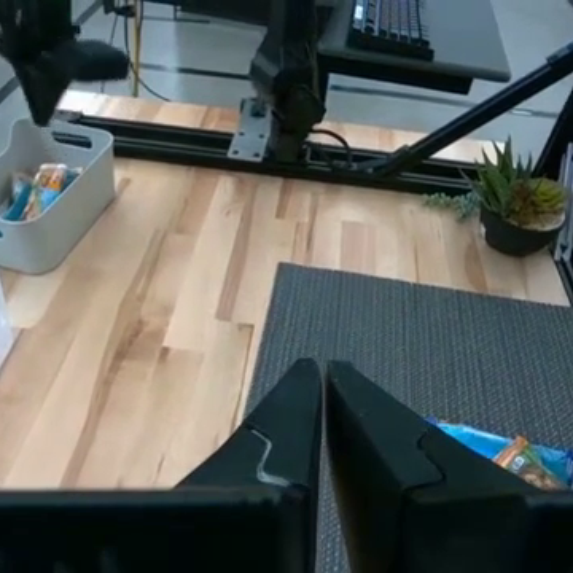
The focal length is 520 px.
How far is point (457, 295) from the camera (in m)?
0.597
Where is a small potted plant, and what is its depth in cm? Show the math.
Pixel: (522, 199)
Opposite edges: (478, 173), (551, 239)
Size in the image = sqrt((551 - 478)**2 + (239 - 173)**2) = 98 px
Actual size ~ 11.8 cm
Distance from the camera = focal length * actual size / size in the image = 520 * 11.8 / 98 = 62.6 cm
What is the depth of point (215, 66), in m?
2.923
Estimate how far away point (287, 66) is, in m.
0.627
